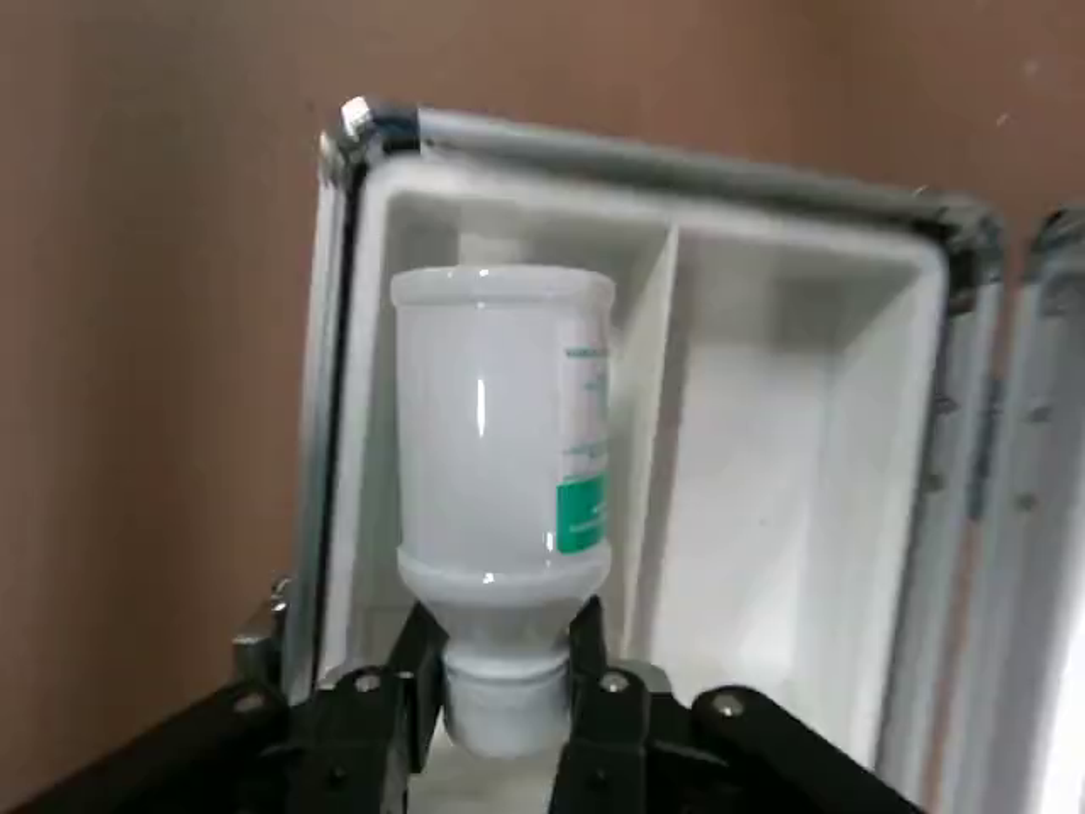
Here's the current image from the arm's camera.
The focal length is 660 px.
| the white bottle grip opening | 4.3 centimeters |
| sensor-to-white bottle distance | 12.3 centimeters |
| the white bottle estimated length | 9.8 centimeters |
